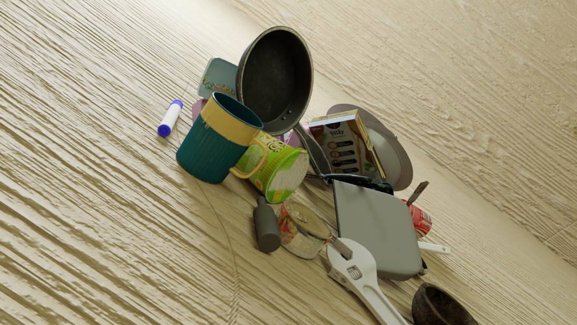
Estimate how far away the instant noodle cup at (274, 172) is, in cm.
77.9
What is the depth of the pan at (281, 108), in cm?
89.6
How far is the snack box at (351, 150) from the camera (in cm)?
101.4
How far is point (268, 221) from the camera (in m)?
0.646
